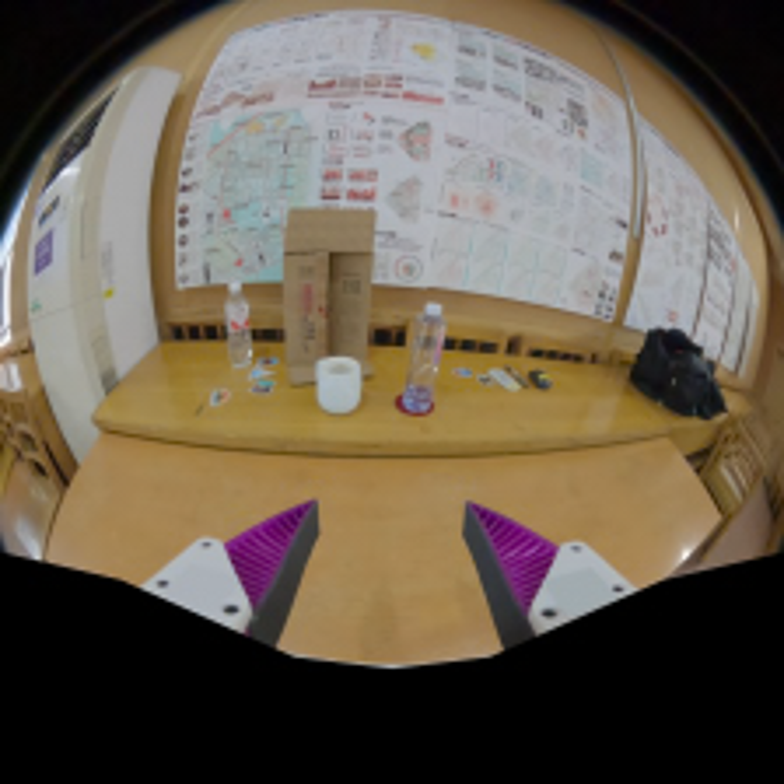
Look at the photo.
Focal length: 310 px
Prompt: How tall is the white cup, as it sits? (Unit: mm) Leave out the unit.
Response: 149

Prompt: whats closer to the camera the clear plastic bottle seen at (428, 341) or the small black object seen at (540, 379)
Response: clear plastic bottle

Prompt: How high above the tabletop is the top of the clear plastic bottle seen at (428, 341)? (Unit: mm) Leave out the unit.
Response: 267

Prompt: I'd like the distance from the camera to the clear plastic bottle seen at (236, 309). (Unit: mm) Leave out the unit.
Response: 669

